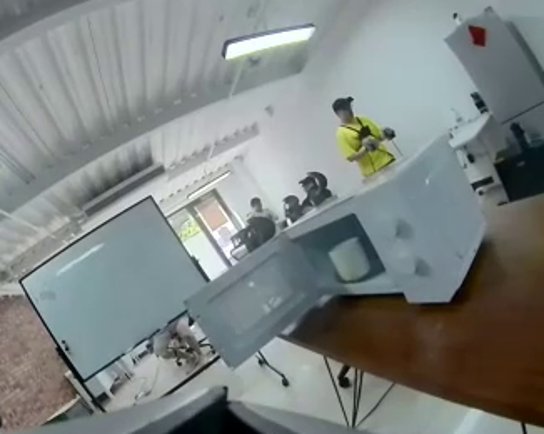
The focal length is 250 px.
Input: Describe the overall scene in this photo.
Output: A tilted, wide-angle view shows a room with a microwave standing open on a brown wooden table, with a pale object inside it. Behind it are several people, one of them in a bright yellow top and a dark cap, along with a large whiteboard-like panel. Daylight comes in through an opening at the back, and a light fixture hangs from the ceiling.
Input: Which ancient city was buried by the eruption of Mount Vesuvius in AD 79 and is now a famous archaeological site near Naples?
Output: Pompeii was buried by the eruption of Mount Vesuvius in AD 79.
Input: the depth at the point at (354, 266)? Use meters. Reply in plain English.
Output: The point at (354, 266) appears at a camera distance of 0.60 meters.
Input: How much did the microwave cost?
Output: Can't tell from the photo.
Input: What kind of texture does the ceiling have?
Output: Ridged, like corrugated panels.
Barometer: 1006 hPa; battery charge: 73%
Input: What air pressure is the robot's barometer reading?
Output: The barometer is reading 1006 hPa.
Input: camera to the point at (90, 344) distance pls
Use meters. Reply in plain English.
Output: The distance between the lens and the point at (90, 344) is 1.28 meters.
